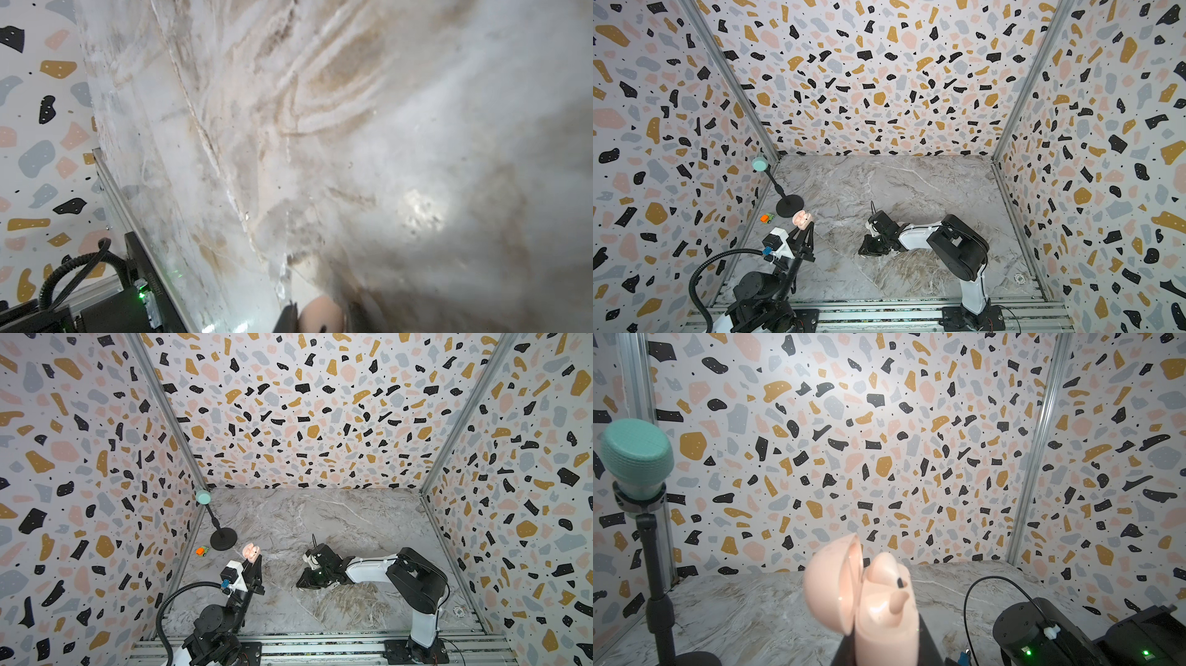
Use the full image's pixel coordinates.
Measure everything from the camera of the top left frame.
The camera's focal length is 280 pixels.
From the look of it, the loose earbud seen at [321, 328] is ninety millimetres from the camera.
